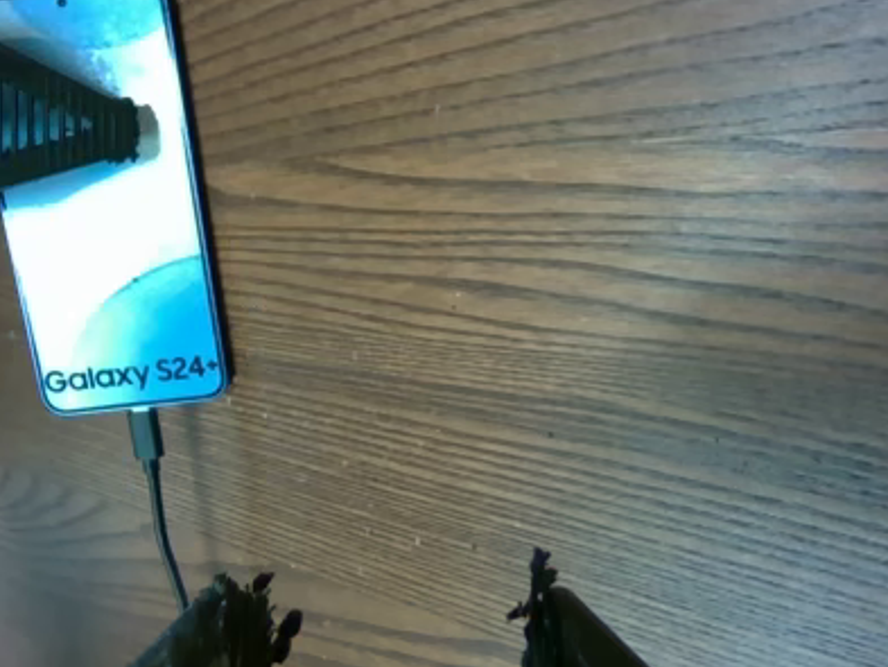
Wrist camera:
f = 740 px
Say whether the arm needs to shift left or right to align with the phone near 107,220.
Left
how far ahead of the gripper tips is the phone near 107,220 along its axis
Approximately 207 millimeters
